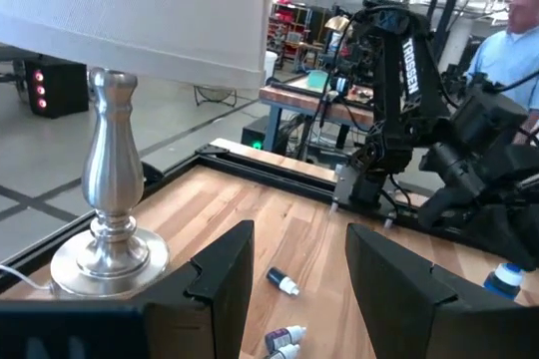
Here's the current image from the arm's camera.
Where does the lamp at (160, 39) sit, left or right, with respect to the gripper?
left
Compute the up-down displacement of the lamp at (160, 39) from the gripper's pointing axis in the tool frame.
up by 0.070 meters
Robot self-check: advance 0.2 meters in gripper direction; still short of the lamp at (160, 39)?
nope
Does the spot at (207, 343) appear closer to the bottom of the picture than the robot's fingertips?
yep
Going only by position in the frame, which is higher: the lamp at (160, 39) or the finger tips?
the lamp at (160, 39)
